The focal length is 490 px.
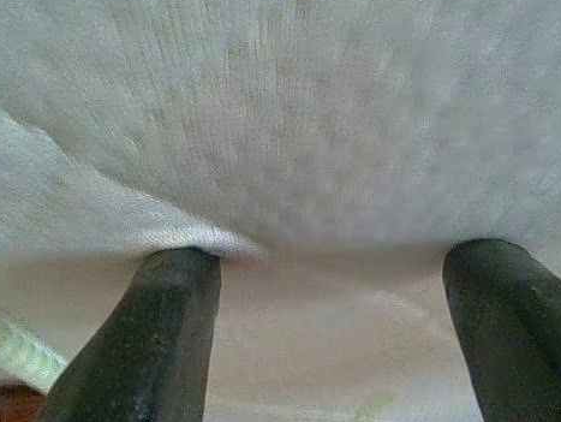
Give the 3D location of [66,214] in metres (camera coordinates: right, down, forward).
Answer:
(-0.036, 0.001, 0.082)

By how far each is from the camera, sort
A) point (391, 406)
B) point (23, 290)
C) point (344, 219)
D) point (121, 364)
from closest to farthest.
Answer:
point (121, 364), point (344, 219), point (23, 290), point (391, 406)

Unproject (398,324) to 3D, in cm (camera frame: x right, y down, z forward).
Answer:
(3.1, 3.0, 12.6)

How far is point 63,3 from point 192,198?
3.4 centimetres

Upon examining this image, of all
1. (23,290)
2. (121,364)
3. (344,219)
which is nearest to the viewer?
(121,364)

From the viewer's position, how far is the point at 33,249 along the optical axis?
9.2 centimetres

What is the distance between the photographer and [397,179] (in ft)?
0.247

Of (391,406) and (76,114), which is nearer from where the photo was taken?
(76,114)

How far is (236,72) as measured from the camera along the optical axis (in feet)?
0.198

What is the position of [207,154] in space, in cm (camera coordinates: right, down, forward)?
(-1.0, -0.8, 6.9)

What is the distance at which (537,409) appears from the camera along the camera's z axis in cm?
6.2

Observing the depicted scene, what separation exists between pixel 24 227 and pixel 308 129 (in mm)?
54

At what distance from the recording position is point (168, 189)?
0.076 meters

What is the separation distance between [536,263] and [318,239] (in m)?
0.038

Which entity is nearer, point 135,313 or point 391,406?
point 135,313

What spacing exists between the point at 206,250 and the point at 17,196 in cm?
3.3

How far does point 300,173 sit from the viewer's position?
73 mm

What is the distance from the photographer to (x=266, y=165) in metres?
0.071

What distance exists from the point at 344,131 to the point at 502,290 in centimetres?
3.8

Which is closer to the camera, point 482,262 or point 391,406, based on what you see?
point 482,262

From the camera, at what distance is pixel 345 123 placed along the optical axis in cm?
6.6

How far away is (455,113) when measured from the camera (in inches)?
2.55
